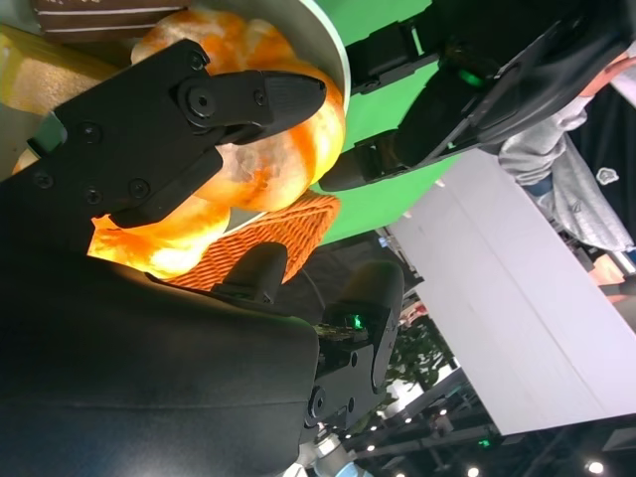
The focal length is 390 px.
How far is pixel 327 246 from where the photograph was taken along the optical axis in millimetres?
1162

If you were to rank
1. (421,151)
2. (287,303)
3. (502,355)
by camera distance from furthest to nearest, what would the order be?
(502,355), (287,303), (421,151)

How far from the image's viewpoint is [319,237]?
41.9 centimetres

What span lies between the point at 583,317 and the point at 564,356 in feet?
0.861

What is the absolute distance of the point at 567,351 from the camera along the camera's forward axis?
2152mm

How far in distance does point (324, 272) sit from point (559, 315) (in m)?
1.719

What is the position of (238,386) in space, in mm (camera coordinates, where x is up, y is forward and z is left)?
(-24, 62, 14)

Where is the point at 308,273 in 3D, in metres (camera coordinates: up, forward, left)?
(-0.102, 1.095, 0.040)

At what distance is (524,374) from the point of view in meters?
2.359

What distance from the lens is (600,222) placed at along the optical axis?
2.737ft

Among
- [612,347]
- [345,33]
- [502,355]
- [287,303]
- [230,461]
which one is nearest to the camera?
[230,461]

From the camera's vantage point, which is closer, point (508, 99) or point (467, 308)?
point (508, 99)

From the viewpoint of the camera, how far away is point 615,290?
2.187m

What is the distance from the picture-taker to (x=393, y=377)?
4.372 metres

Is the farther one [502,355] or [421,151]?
[502,355]

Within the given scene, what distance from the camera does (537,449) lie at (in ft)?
14.117

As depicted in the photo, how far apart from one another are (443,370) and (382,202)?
14.911ft

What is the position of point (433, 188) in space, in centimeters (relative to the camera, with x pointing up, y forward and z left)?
(33.0, 257.8, -74.2)

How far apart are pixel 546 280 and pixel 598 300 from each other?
26.2 centimetres

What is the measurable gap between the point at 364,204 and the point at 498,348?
2229 millimetres

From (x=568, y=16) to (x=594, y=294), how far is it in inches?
90.39

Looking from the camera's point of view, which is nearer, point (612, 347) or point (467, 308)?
point (612, 347)

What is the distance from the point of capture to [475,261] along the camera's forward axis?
8.050ft
